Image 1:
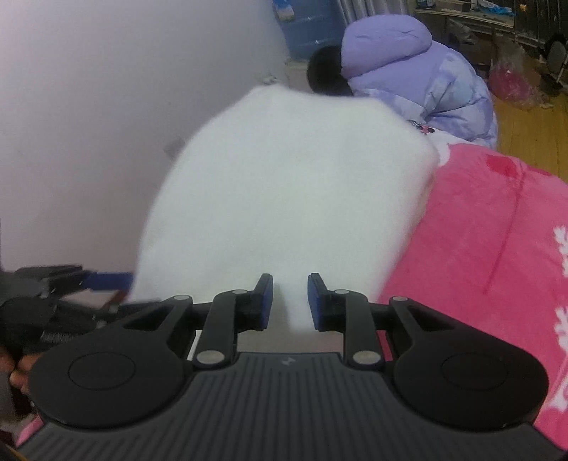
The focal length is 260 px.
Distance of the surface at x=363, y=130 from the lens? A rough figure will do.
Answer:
20 cm.
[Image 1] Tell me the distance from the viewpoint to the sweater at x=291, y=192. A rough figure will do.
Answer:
19 cm.
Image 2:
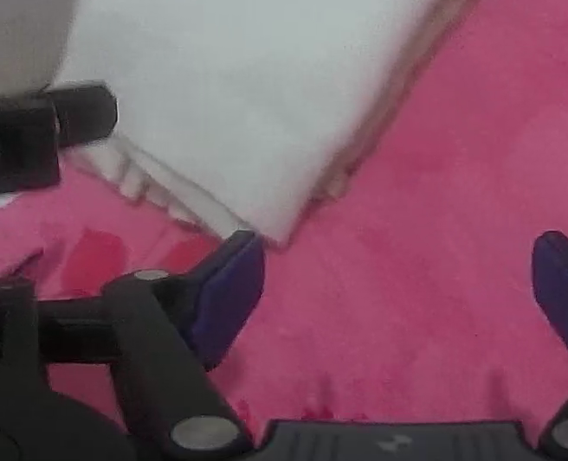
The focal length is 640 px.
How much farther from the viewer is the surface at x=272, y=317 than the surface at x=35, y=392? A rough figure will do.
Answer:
27 cm.
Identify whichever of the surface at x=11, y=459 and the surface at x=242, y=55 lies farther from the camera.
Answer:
The surface at x=242, y=55.
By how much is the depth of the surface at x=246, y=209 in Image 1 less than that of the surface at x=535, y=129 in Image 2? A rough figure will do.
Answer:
16 cm.
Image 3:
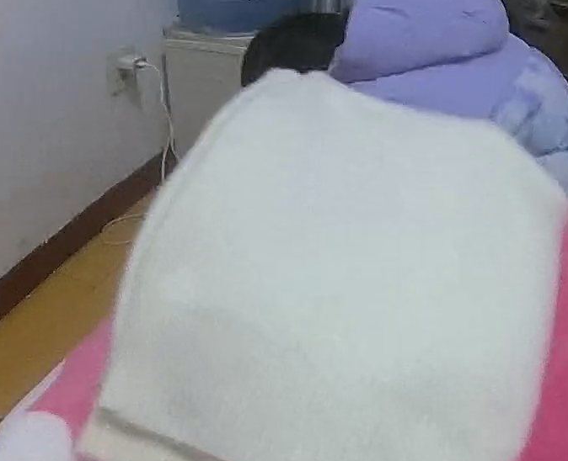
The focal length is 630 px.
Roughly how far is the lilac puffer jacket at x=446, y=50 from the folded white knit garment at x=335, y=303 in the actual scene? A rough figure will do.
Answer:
61 cm.
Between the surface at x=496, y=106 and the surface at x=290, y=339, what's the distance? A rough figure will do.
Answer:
57 cm.
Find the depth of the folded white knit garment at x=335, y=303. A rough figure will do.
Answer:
31 cm.
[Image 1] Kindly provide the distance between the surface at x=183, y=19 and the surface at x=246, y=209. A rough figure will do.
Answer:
105 cm.
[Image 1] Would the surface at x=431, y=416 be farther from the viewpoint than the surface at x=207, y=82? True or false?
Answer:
False.
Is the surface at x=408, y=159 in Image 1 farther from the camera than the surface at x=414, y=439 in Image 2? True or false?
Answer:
True.
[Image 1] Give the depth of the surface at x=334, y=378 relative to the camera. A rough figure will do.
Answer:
5 cm.
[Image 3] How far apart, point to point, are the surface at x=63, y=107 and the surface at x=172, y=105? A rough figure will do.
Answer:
32 cm.
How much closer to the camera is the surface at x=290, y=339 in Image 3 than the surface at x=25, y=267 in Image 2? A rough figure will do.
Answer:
9 cm.
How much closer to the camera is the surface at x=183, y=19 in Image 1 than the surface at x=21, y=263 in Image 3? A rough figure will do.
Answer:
51 cm.
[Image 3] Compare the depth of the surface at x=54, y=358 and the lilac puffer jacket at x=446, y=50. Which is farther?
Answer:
The surface at x=54, y=358.
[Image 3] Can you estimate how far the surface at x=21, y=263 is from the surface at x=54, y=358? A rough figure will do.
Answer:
25 cm.
